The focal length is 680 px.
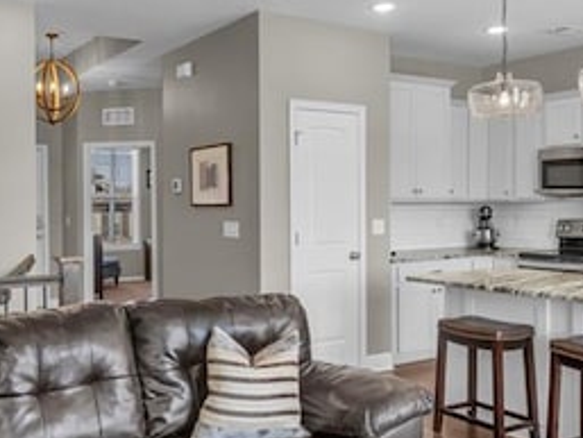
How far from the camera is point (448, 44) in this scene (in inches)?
242

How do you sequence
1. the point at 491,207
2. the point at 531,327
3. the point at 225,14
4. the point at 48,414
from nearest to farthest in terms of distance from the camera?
the point at 48,414, the point at 531,327, the point at 225,14, the point at 491,207

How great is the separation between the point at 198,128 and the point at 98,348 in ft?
11.1

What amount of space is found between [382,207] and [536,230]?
2019mm

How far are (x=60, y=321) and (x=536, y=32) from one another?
476 cm

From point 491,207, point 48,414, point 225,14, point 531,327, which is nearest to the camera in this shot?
point 48,414

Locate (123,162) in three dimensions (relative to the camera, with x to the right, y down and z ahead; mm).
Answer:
(-2922, -976, 11509)

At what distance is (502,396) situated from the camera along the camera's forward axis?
3752 mm

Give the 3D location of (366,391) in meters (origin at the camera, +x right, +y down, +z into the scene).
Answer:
(0.27, 0.64, 2.58)

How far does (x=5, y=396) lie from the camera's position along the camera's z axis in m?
2.31

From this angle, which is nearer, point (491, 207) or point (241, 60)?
point (241, 60)

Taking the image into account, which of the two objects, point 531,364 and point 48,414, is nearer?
point 48,414

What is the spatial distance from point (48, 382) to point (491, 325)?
7.97 feet

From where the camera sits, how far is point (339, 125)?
535 centimetres

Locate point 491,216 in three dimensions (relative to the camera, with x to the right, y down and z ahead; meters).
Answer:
(2.00, -0.03, 7.13)

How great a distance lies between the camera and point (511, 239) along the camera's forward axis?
276 inches

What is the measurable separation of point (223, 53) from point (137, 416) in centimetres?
345

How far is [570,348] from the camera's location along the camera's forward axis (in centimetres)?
337

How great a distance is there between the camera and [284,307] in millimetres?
3034

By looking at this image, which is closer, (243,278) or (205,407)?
(205,407)

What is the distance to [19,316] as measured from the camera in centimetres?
250

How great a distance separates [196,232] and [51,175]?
3867 millimetres

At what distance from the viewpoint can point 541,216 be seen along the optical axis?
6.77 metres
